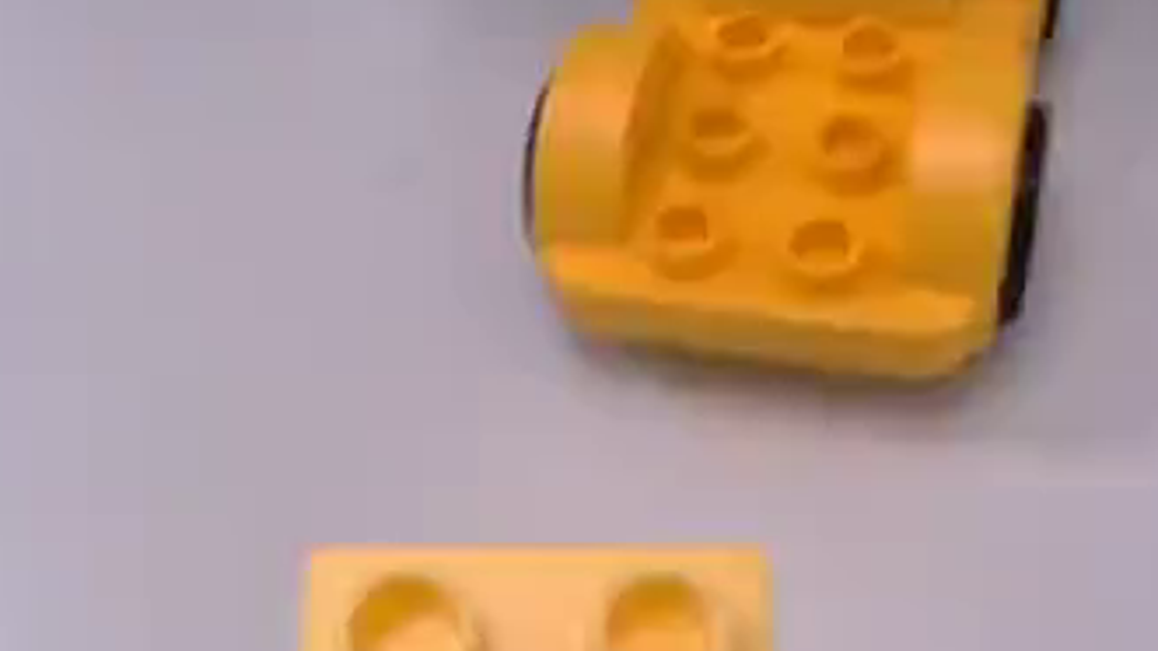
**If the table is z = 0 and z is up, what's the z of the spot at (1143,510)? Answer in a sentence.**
Its height is 0.000 m.

